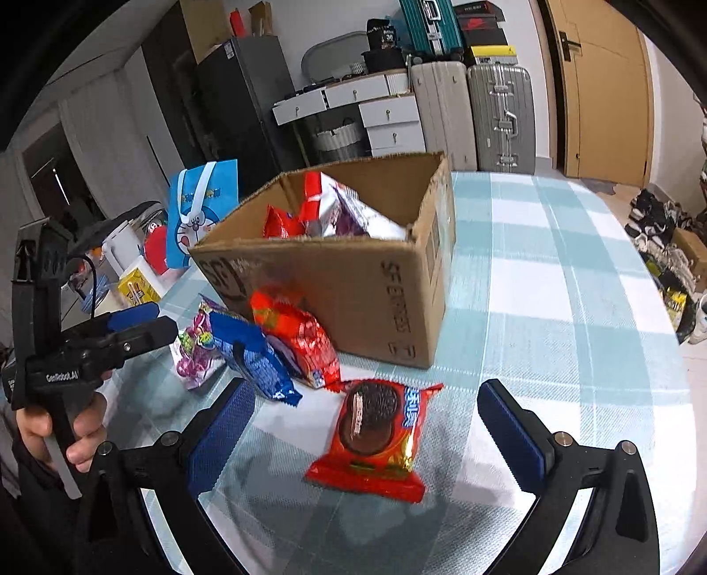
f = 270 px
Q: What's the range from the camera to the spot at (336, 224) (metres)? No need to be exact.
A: In camera coordinates, the spot at (336, 224) has a depth of 0.20m.
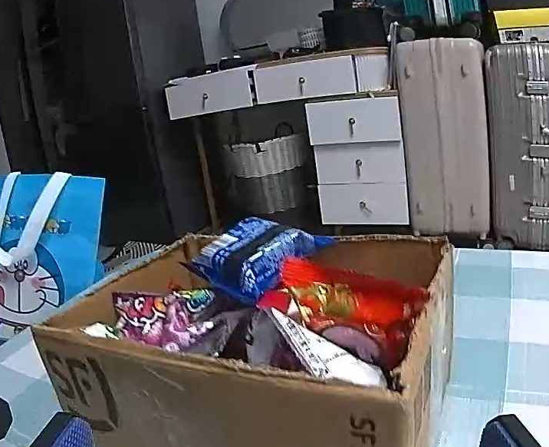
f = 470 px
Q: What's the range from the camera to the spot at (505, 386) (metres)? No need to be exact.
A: In camera coordinates, the spot at (505, 386) has a depth of 0.30m.
